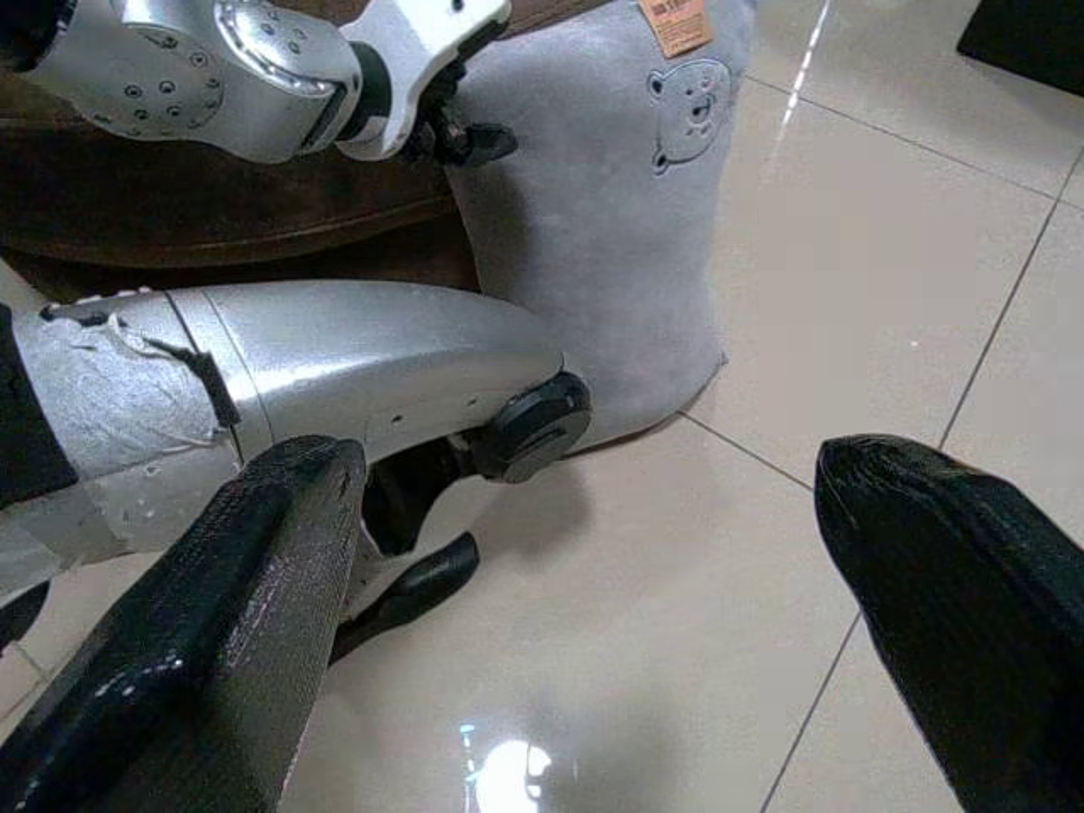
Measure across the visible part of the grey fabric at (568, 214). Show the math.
Real span ≈ 19.9 cm
Opposite edges: (460, 205), (713, 227)
Apparent span = sqrt((713 - 460)^2 + (227 - 205)^2) = 254 px
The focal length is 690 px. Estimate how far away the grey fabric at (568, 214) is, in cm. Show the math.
Depth = focal length * real span / apparent span = 690 * 19.9 / 254 = 54.1 cm
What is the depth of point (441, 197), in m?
0.57
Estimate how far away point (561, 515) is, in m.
0.67
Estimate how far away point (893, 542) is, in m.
0.08
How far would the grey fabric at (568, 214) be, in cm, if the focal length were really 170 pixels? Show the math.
Depth = focal length * real span / apparent span = 170 * 19.9 / 254 = 13.3 cm
